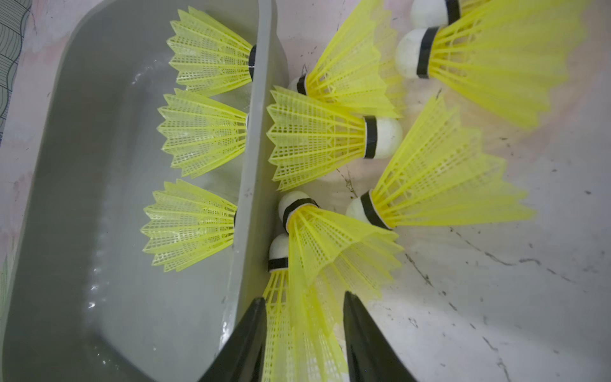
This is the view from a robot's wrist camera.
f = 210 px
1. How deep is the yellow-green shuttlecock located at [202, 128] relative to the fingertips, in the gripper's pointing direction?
88 mm along the approach axis.
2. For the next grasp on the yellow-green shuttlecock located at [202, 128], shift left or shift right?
Left.
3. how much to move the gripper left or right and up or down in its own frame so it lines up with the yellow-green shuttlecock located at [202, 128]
Shift 71 mm to the left and 55 mm up.
